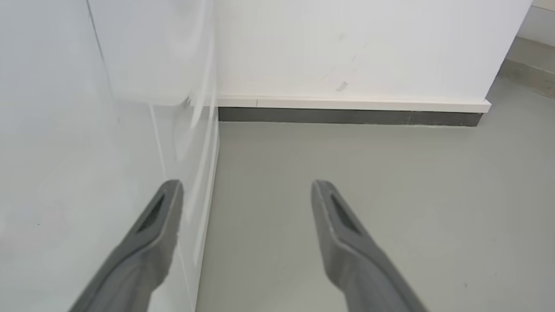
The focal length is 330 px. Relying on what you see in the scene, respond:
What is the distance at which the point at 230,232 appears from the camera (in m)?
0.602

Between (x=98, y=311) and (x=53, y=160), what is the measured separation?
0.537 feet

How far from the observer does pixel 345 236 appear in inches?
3.45

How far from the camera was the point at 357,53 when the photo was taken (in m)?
0.781

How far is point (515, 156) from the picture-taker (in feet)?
2.761

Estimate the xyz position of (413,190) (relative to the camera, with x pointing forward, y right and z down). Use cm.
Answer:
(72.0, 28.5, 7.5)

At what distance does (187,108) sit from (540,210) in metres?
0.734

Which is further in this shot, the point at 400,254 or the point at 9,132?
the point at 400,254

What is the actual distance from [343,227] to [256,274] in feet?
1.578

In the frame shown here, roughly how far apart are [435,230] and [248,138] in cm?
45.6

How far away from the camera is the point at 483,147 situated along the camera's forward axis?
859mm

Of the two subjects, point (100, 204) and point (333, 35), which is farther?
point (333, 35)

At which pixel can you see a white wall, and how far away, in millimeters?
[348, 16], 732 millimeters

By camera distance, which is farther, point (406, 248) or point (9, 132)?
point (406, 248)

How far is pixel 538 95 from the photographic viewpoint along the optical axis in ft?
3.552

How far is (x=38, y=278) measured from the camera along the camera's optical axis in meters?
0.274

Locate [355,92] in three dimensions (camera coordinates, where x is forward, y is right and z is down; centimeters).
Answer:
(84.3, 19.1, -15.7)

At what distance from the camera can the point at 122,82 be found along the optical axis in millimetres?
177
